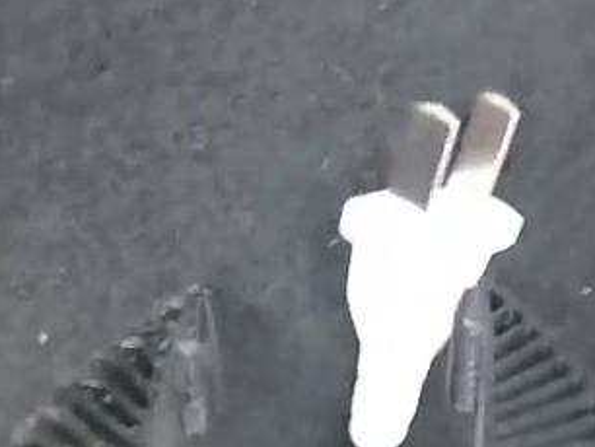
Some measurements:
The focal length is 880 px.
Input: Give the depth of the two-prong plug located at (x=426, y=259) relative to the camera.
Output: 11.4 cm
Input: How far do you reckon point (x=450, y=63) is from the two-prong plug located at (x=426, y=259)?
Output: 2.5 cm
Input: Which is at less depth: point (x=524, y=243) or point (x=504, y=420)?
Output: Point (x=504, y=420)
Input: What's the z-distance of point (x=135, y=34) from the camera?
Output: 10.7 cm
